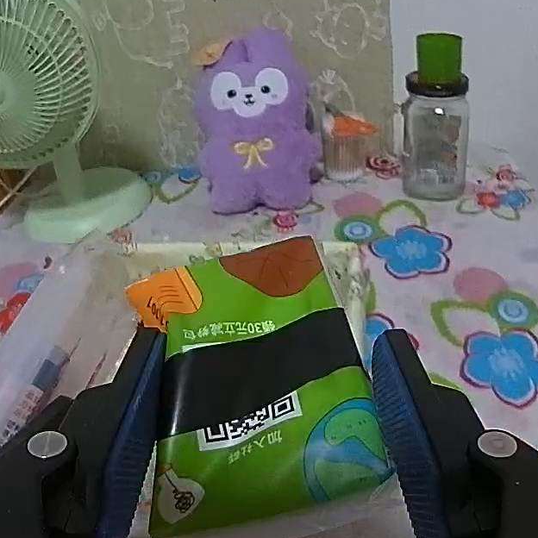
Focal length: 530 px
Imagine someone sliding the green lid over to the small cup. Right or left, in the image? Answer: Left
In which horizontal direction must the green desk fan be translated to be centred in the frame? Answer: Right
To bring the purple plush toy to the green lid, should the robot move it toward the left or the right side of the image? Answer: Right
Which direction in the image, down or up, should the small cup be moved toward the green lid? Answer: Up
